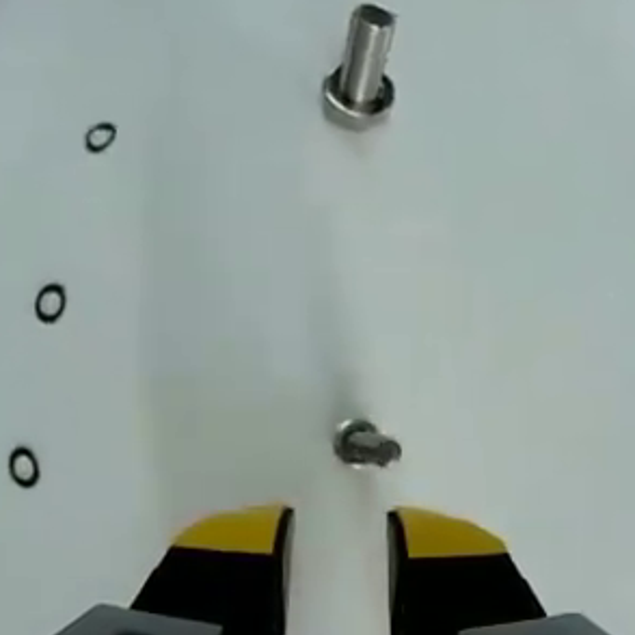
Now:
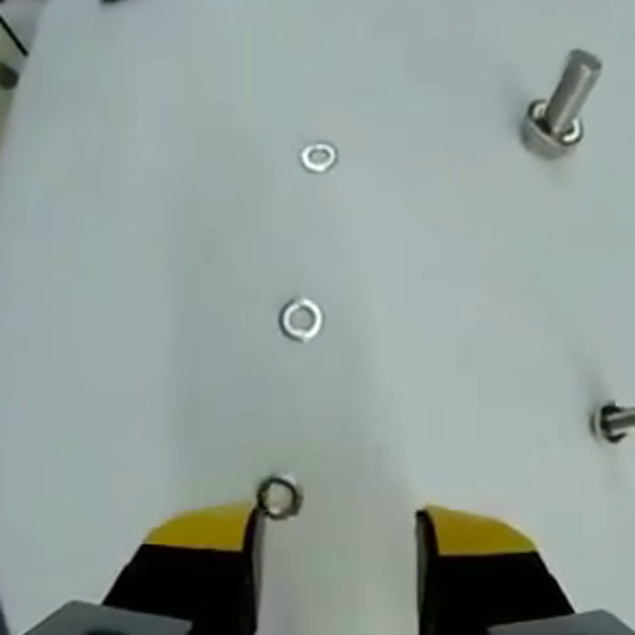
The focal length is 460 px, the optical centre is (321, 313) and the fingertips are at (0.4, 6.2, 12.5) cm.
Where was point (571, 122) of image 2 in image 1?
[373, 89]
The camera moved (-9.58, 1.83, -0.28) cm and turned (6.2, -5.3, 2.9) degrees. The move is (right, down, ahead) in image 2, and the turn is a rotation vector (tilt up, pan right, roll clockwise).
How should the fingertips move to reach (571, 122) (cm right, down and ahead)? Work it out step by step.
In image 1: (373, 89)
Lens distortion: too large to triangulate
Depth ≈ 20.6 cm
Right of the camera ≈ 13.5 cm
Down from the camera ≈ -10.3 cm
From the fingertips = (right, down, depth) − fingertips = (13.5, -10.3, 20.6) − (0.4, 6.2, 12.5) = (13.1, -16.5, 8.1) cm
Between the fingers? no
